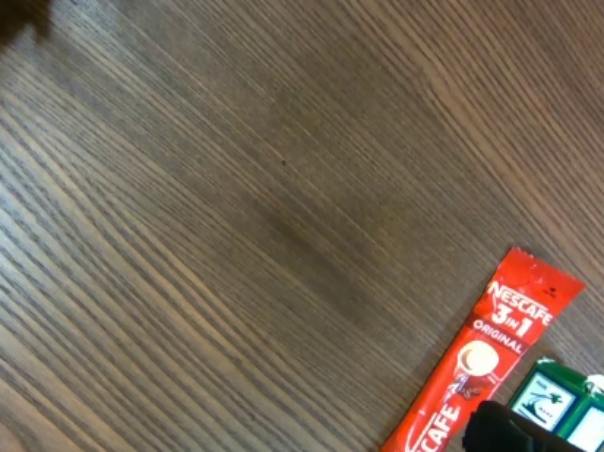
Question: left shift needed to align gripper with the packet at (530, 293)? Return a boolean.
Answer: false

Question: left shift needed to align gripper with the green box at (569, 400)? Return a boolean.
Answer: false

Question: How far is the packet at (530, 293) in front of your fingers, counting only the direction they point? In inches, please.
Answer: 4.6 in in the pointing direction.

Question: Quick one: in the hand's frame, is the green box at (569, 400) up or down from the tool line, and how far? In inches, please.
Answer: Move the gripper 3.0 in down.

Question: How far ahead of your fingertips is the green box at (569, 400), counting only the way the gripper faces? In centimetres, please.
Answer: Approx. 9.0 cm.

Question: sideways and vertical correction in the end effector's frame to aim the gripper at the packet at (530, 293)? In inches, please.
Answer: Go 5.4 in right and 1.4 in down.

